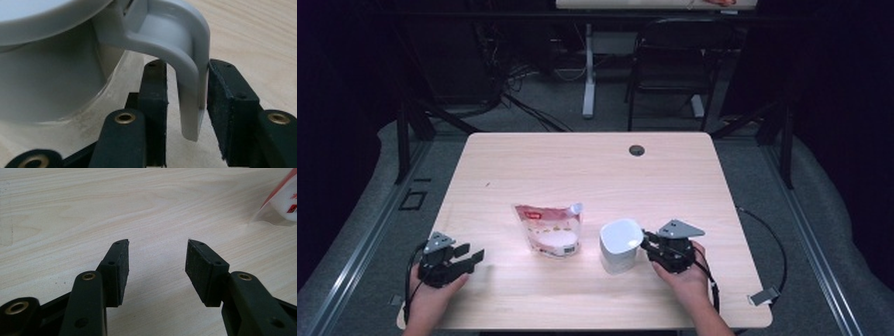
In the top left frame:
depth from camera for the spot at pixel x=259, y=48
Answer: Around 184 millimetres
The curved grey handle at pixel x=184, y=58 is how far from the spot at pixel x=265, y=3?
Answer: Around 173 millimetres
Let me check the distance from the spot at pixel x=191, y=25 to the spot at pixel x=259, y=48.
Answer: Around 118 millimetres
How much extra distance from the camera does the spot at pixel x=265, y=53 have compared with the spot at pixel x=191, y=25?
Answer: Around 93 millimetres
